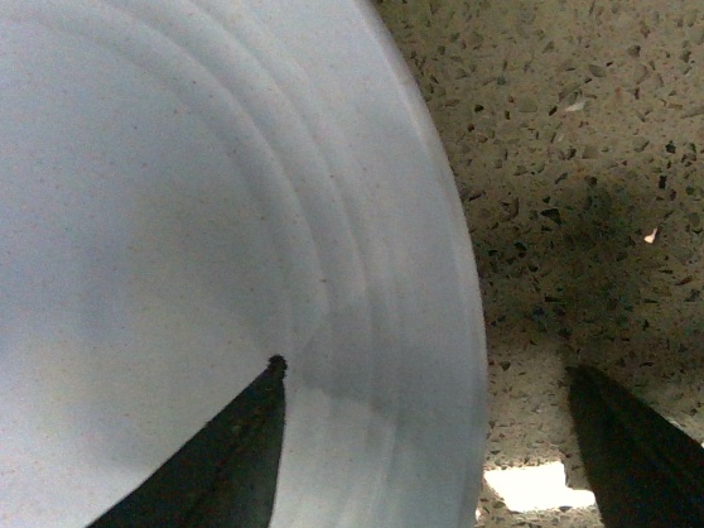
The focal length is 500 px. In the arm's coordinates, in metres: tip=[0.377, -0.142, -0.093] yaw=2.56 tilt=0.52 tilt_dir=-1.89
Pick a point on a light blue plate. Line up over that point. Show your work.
Light blue plate: at (169, 211)
Where the gripper would land: (422, 380)
Gap right in the image ≈ -0.057 m
Gap up in the image ≈ 0.033 m
Image right, in the arm's axes = (cos(yaw), sin(yaw)) = (cos(2.56), sin(2.56)) = (-0.836, 0.549)
Image up, in the arm's axes = (-sin(yaw), cos(yaw)) = (-0.549, -0.836)
Move = gap right × image right + gap up × image up = -0.057 × (-0.836, 0.549) + 0.033 × (-0.549, -0.836) = (0.030, -0.059) m
New position = tip + move = (0.377, -0.142) + (0.030, -0.059) = (0.407, -0.201) m
Length of the move = √(0.030² + (-0.059)²) = 0.066 m
Lined up already (within 0.02 m)? 0.066 ≥ 0.02, so no
